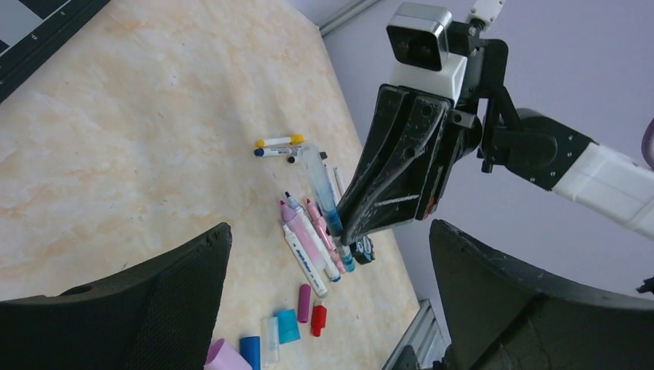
The approach depth from the fingertips to the blue cap at pixel (287, 317) is about thirty-three millimetres.
Counting only the direction the gripper points, the white pen at pixel (311, 275) is ahead of the jaw tips by ninety-seven millimetres.
The axial distance from the jaws to the yellow cap at pixel (296, 138) is two hundred ninety millimetres.
The side offset from the fingertips to the white pen at pixel (311, 275) works out to twenty-five millimetres left.
The lateral correction needed for the yellow cap at pixel (296, 138) is to the left.
I need to move sideways to line up with the blue cap at pixel (287, 317), and the move is forty-six millimetres left.
